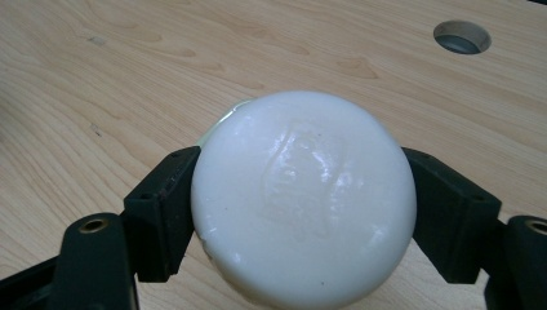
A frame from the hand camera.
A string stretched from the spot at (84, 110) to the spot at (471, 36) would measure 14.8 inches.
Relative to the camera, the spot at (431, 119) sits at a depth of 8.6 inches.
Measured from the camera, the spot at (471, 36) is 10.8 inches away.
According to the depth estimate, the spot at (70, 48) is 11.8 inches from the camera.
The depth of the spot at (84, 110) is 9.9 inches.
